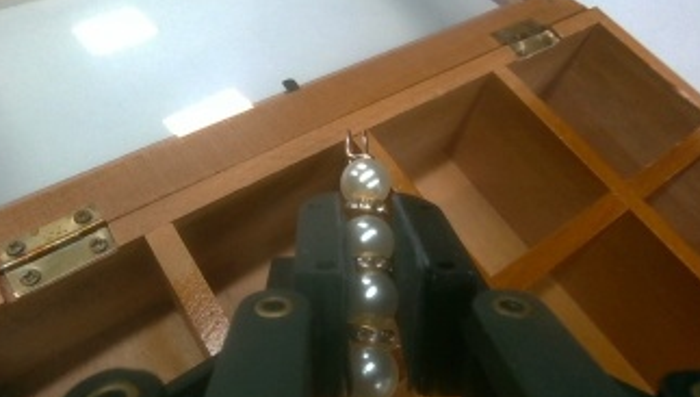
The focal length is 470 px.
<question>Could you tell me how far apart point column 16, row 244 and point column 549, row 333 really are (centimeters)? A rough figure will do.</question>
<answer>Roughly 11 centimeters.</answer>
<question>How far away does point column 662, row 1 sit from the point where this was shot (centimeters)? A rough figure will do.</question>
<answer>That's 31 centimeters.</answer>
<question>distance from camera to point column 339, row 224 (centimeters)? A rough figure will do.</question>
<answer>Roughly 9 centimeters from the viewpoint.</answer>
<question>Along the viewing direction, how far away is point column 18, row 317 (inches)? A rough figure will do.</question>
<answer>The depth is 4 inches.</answer>
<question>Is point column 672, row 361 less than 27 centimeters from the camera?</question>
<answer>Yes.</answer>
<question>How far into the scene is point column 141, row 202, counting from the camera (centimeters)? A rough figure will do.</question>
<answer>12 centimeters or so.</answer>
